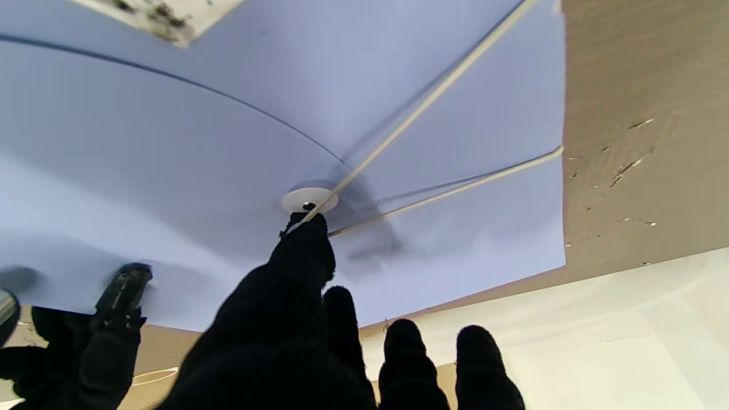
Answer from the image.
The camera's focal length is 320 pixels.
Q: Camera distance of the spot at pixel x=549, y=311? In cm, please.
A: 38.9cm
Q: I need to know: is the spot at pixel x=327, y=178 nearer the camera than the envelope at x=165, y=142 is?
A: no
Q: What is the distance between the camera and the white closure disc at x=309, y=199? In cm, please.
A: 12.9cm
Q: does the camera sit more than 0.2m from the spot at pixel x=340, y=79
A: no
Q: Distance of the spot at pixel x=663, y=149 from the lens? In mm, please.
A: 173mm
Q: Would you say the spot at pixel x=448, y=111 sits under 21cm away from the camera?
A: yes
